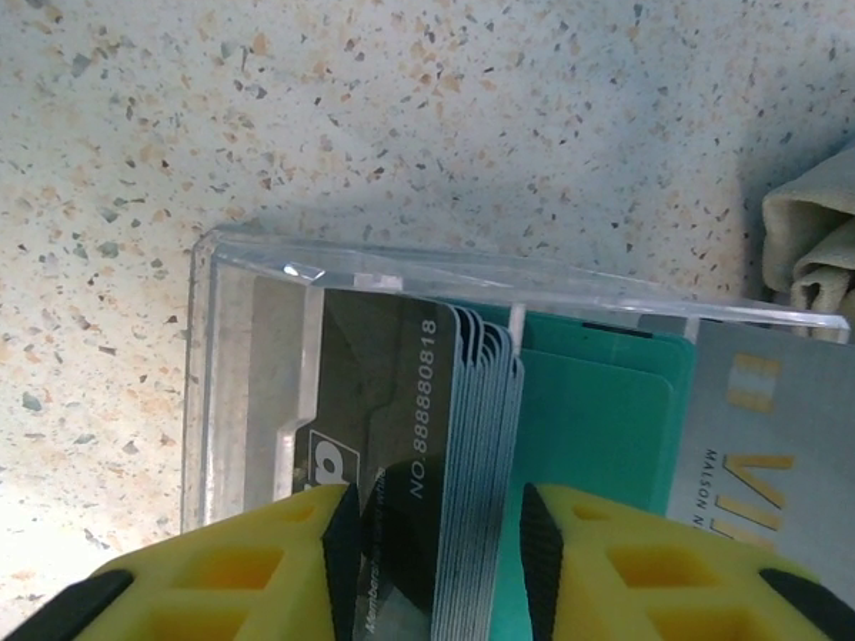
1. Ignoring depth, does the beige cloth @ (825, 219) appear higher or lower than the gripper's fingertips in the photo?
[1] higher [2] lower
1
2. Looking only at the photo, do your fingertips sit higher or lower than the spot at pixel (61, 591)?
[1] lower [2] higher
2
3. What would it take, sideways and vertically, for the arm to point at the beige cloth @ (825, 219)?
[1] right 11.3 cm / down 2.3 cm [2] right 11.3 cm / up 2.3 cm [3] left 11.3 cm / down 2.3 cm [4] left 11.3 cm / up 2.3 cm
2
